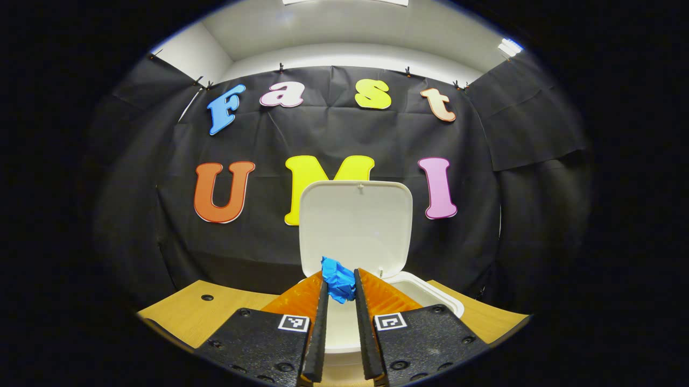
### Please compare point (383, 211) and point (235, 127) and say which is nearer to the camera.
Point (383, 211) is the nearer one.

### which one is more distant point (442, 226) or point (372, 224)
It's point (442, 226).

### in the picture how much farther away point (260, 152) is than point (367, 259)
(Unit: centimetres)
Estimated 35.3 cm.

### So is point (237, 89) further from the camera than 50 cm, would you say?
Yes.

